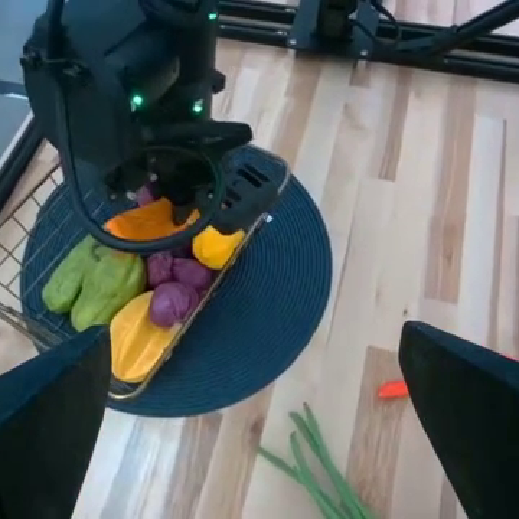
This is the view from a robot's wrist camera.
Question: If the image is given a quarter turn counterclockwise, would the yellow fruit at (218,247) end up below or above the green fruit at (65,283)?
Answer: Above.

Question: Which of the green fruit at (65,283) or the yellow fruit at (218,247) could be slid right, as the camera sees it, without getting any closer to the other?
Answer: The yellow fruit.

